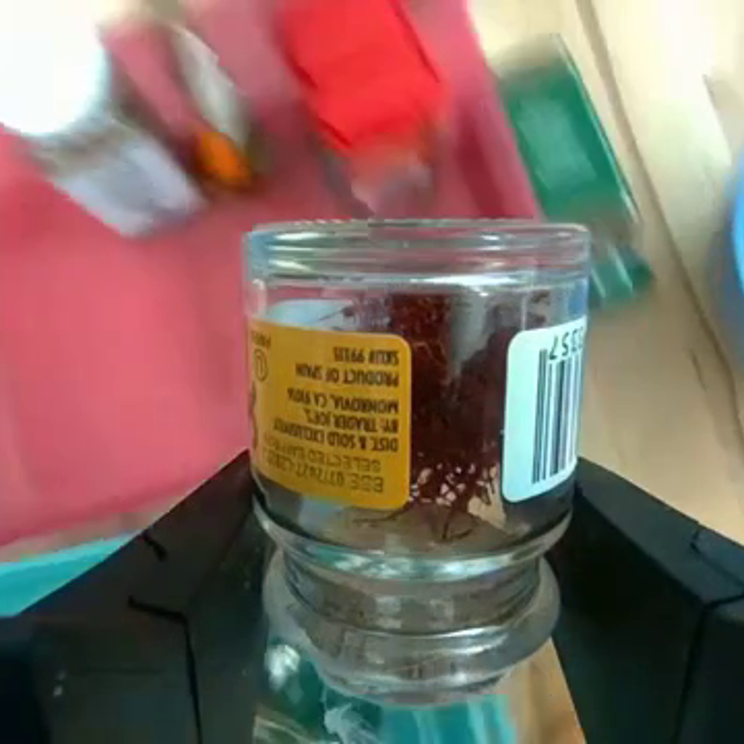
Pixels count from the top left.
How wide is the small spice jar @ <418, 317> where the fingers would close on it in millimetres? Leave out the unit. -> 38
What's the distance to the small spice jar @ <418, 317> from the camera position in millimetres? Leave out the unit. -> 68
